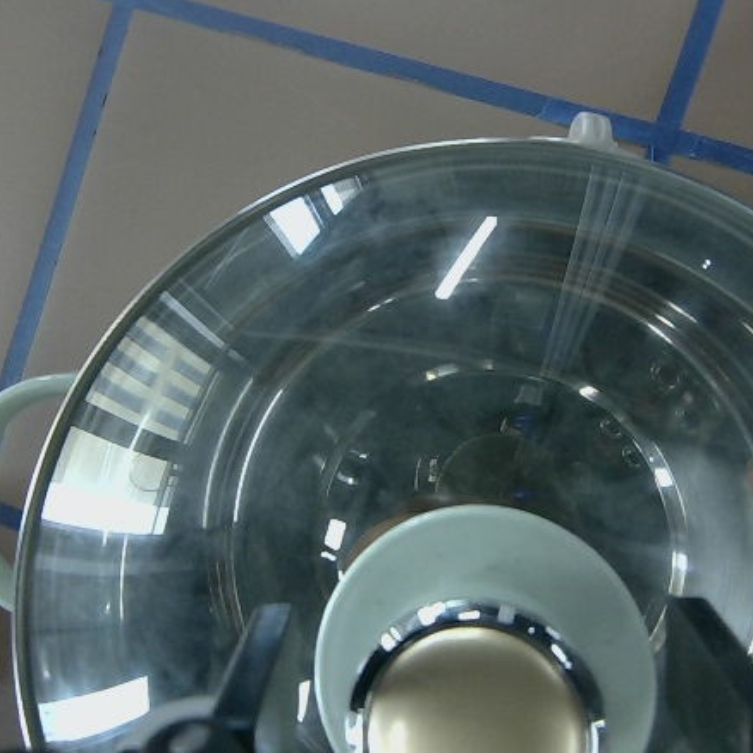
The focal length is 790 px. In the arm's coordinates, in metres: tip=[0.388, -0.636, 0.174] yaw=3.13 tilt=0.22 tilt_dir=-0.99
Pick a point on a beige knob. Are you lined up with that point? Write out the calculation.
Beige knob: at (470, 688)
Spot straight below the gripper: (478, 633)
Error right in the picture ≈ -0.001 m
Error up in the picture ≈ -0.003 m
Picture right, in the arm's axes = (cos(yaw), sin(yaw)) = (cos(3.13), sin(3.13)) = (-1.000, 0.012)
Picture up, in the arm's axes = (-sin(yaw), cos(yaw)) = (-0.012, -1.000)
Move = error right · picture right + error up · picture up = -0.001 · (-1.000, 0.012) + (-0.003) · (-0.012, -1.000) = (0.001, 0.003) m
Goal = tip + move = (0.388, -0.636) + (0.001, 0.003) = (0.389, -0.633) m
Distance to move = √(0.001² + 0.003²) = 0.003 m
Lined up (within 0.02 m)? 0.003 < 0.02, so yes
